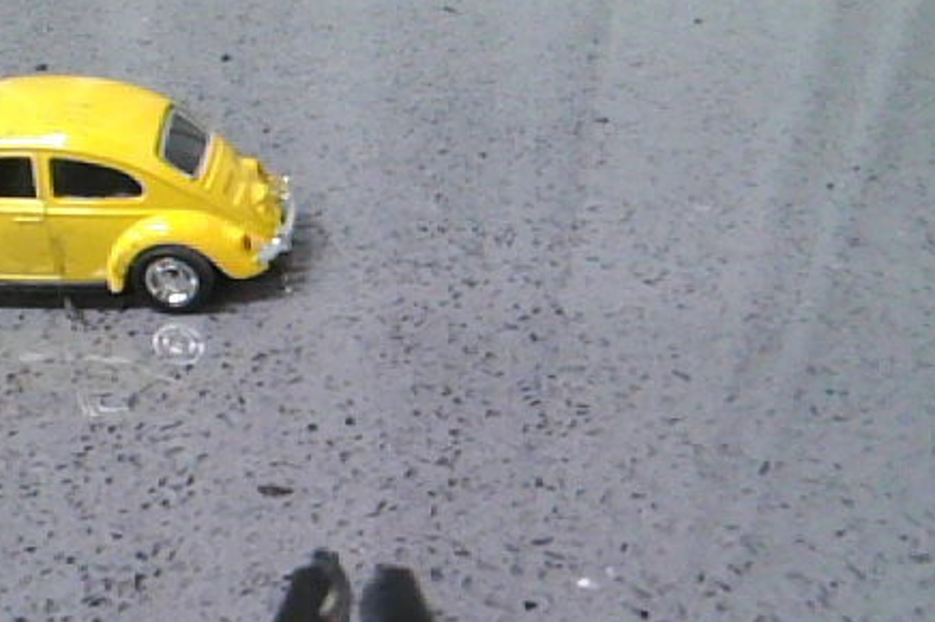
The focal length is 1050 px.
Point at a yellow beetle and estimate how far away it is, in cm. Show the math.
Pixel: (50, 196)
Edges: (43, 286), (46, 76)
Size in pixels = sqrt((46 - 43)^2 + (286 - 76)^2) = 210 px
Physical size: about 4.9 cm
Depth = focal length * physical size / size in pixels = 1050 * 4.9 / 210 = 24.5 cm
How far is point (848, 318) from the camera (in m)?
0.24
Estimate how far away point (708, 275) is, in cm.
25.0
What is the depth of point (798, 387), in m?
0.22
